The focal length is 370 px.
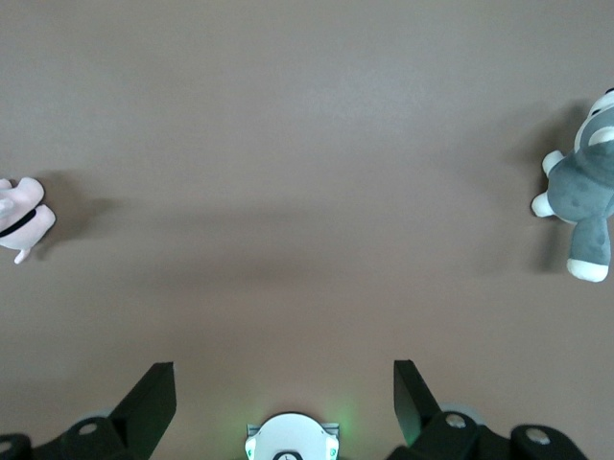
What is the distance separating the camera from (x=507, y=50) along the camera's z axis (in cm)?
58.7

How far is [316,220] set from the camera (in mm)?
652

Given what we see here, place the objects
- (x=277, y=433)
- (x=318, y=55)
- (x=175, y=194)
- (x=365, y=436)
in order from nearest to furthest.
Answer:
(x=318, y=55) < (x=175, y=194) < (x=277, y=433) < (x=365, y=436)

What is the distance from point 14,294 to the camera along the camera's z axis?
26.98 inches

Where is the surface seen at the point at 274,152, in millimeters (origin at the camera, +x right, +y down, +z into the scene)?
(-58, -133, 626)

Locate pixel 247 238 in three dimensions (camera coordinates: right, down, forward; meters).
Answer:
(-0.109, 0.012, 0.659)

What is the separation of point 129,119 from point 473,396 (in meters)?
0.817

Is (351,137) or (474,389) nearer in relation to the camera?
(351,137)

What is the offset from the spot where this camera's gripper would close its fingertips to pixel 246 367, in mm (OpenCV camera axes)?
(-112, 204, 554)

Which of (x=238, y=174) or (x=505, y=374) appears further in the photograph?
(x=505, y=374)

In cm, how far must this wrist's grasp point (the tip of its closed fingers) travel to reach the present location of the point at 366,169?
50.8

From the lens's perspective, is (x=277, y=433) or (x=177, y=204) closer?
(x=177, y=204)

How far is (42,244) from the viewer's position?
66.4 cm

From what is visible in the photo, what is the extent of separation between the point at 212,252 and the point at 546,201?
1.905ft

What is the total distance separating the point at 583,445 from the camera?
2.469 feet

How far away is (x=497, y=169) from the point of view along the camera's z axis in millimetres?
630

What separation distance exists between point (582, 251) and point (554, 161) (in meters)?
0.154

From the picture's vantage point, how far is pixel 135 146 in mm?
625

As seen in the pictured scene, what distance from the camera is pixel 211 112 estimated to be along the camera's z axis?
24.09 inches

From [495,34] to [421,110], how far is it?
159mm

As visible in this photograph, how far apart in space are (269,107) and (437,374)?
23.11 inches

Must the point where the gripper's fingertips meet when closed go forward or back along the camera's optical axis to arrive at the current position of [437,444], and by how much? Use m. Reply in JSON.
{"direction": "back", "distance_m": 0.069}

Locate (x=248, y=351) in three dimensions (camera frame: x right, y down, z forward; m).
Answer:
(-0.115, 0.230, 0.710)

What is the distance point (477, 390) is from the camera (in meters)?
0.727

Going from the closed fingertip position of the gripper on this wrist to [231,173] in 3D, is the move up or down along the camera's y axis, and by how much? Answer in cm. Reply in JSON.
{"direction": "up", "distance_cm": 15.8}

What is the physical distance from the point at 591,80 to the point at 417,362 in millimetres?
569

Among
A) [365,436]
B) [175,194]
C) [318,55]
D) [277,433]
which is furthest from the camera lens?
[365,436]
